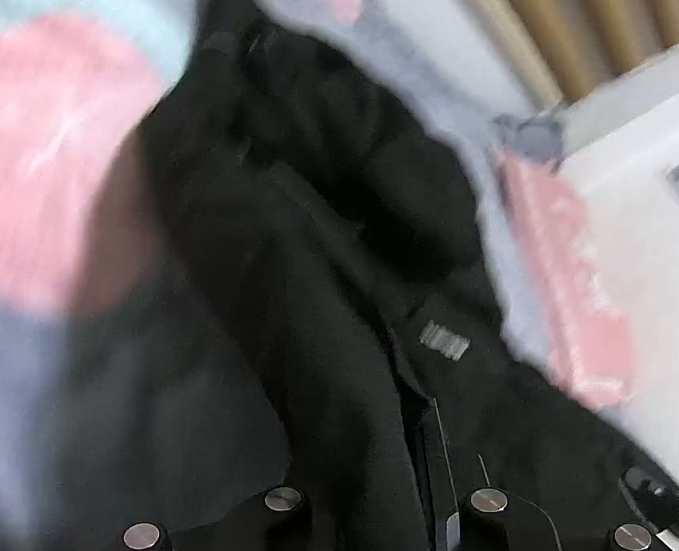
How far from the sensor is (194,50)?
1.083ft

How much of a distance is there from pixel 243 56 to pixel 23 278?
0.248 metres

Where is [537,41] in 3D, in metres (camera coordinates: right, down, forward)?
(0.526, -0.652, 1.077)

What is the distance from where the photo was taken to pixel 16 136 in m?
0.168

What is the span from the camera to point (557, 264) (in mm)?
966

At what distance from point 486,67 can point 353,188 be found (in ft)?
3.442

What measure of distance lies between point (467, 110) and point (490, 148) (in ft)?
0.401

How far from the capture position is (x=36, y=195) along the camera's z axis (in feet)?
0.554

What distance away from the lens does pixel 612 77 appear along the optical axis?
117.9 centimetres

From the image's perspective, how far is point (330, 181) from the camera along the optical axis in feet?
1.146

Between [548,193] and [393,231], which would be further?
[548,193]

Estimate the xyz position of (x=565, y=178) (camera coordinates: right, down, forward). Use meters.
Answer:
(0.686, -0.302, 1.287)

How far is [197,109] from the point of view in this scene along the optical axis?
25.0 cm

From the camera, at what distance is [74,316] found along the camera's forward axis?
0.163 meters

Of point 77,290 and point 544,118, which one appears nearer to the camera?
point 77,290

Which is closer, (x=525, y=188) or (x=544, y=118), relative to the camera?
(x=525, y=188)

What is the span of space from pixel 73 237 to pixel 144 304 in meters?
0.044
